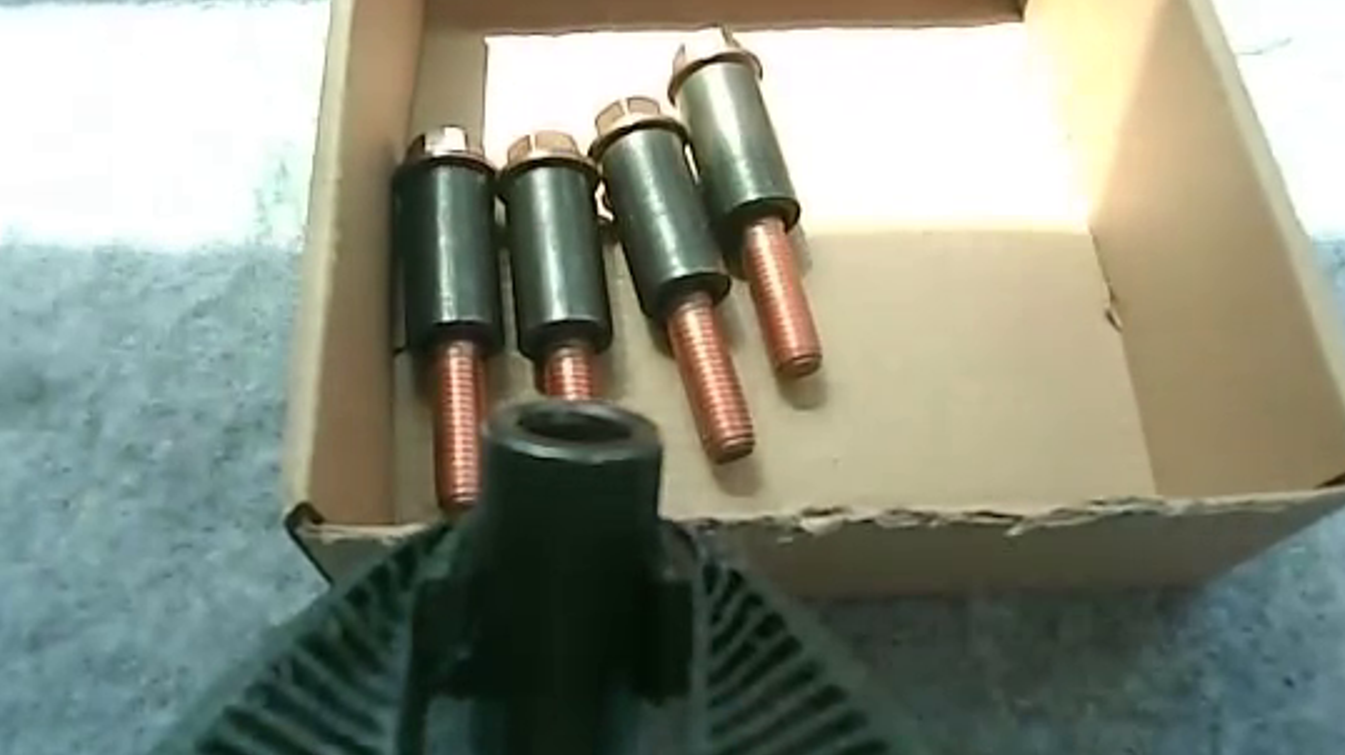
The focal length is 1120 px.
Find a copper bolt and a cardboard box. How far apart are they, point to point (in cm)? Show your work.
Copper bolt: pixel (723, 421), depth ≈ 19.9 cm
Cardboard box: pixel (1088, 383), depth ≈ 21.6 cm
Gap across the image ≈ 7.1 cm
Depth gap = 21.6 - 19.9 = 1.7 cm
Straight-line distance = √(gap across the image² + depth gap²) = √(7.1² + 1.7²) = 7.3 cm
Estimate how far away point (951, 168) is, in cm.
24.0
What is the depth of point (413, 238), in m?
0.208
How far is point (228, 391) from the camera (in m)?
0.209
